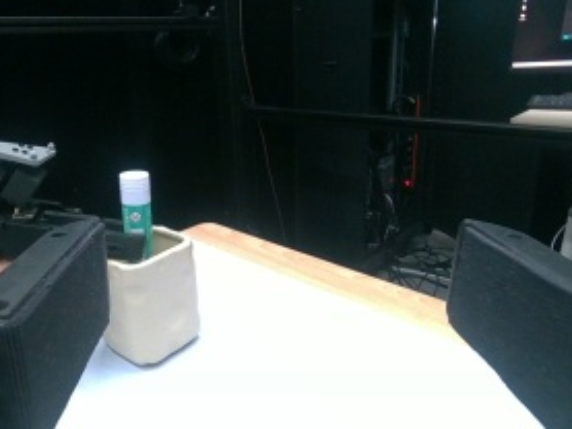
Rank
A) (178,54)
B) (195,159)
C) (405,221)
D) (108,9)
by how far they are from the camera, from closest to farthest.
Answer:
1. (108,9)
2. (178,54)
3. (195,159)
4. (405,221)

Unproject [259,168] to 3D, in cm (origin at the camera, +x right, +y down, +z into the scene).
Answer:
(-10.6, -17.5, 169.3)

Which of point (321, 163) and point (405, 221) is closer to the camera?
point (321, 163)

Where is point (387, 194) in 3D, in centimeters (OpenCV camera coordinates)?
(44.4, -8.8, 208.5)

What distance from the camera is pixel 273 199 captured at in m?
1.718

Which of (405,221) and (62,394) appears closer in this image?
(62,394)

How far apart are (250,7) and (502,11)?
1067 mm

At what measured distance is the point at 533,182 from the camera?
167.0 centimetres

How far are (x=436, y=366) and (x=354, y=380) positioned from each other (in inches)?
3.09

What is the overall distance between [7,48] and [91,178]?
1.381 ft

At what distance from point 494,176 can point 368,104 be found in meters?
0.626

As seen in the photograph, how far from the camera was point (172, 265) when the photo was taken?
0.395 meters

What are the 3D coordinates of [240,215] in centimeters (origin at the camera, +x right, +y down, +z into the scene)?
(-17.9, 0.4, 172.1)

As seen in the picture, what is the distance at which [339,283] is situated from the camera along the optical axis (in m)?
0.602

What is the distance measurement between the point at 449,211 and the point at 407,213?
187mm

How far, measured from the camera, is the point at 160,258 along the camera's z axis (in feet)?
1.254

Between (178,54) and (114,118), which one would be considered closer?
(114,118)

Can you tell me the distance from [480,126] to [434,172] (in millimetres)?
1181

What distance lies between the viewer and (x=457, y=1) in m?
2.009

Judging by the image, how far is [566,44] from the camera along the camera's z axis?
1455 millimetres

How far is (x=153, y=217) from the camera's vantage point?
1524 millimetres

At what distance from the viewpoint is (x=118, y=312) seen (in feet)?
1.272

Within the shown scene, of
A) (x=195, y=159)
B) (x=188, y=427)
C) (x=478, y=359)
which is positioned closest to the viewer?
(x=188, y=427)
